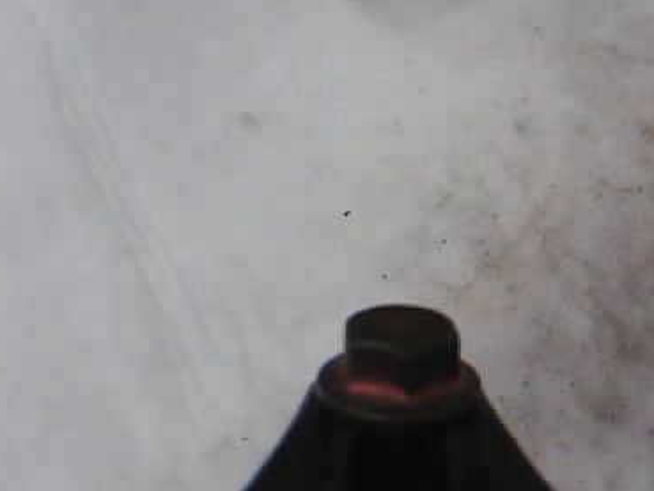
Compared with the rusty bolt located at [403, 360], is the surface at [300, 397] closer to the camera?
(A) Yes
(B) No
B
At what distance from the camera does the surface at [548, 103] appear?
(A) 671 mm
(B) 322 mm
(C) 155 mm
B
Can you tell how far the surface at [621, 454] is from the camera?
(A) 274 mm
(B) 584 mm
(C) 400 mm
A
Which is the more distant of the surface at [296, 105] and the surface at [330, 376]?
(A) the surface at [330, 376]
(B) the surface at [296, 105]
B
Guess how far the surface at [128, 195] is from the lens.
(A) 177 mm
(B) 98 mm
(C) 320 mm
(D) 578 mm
C
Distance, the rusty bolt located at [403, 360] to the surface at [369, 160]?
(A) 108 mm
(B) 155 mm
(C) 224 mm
C
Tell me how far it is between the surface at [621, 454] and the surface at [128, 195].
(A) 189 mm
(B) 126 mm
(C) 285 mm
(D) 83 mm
A
